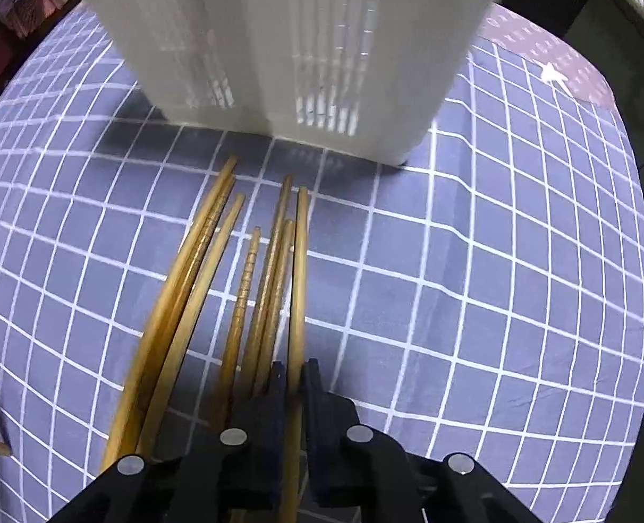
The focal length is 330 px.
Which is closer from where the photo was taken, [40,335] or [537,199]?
[40,335]

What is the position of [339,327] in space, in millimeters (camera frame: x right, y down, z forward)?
(7, 26, 128)

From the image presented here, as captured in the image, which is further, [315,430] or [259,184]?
[259,184]

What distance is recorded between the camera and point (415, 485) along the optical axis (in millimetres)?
58

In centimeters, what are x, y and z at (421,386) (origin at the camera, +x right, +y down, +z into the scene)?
(4.2, 5.0, 12.4)

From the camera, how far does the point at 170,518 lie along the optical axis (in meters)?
0.044

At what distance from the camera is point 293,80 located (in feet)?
0.358

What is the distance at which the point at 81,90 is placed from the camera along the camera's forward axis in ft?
0.529

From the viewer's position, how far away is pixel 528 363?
0.420 feet

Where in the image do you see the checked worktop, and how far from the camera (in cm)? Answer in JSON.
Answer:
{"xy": [477, 273], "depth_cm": 13.7}

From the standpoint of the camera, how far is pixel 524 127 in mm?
163

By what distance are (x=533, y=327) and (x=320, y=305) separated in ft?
0.342

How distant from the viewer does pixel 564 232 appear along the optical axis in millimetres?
147

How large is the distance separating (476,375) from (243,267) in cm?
11.1

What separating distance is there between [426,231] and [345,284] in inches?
1.73

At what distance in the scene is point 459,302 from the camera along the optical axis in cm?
13.3

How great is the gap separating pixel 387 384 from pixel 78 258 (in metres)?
0.157

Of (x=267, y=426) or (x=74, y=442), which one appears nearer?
(x=267, y=426)
